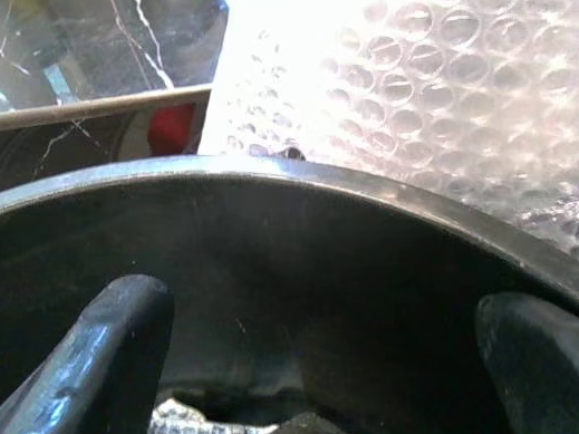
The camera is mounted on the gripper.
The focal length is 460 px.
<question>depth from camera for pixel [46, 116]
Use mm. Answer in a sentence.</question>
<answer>Pixel [46, 116] appears at a camera distance of 318 millimetres.</answer>
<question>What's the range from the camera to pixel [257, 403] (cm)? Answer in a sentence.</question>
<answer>Pixel [257, 403] is at a depth of 24.7 centimetres.</answer>
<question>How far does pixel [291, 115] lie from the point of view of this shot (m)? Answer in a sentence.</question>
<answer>The z-distance from the camera to pixel [291, 115] is 0.145 metres.</answer>
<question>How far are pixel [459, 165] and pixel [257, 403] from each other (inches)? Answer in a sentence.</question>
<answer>A straight line from pixel [459, 165] to pixel [257, 403] would be 7.2 inches long.</answer>
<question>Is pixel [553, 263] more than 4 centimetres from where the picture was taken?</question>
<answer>Yes</answer>
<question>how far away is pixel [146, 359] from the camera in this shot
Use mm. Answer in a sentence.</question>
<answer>Pixel [146, 359] is at a depth of 80 millimetres.</answer>
